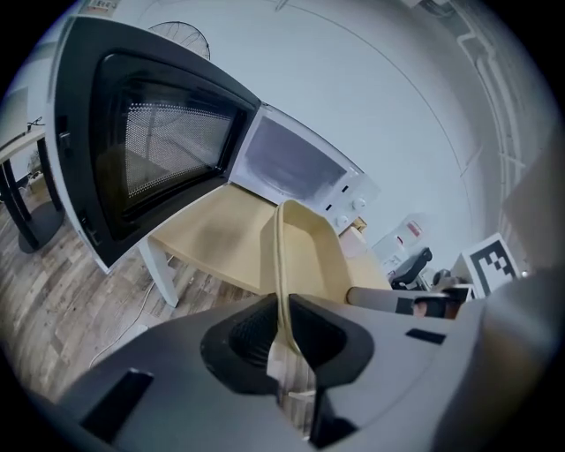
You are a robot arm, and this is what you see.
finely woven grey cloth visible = no
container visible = yes
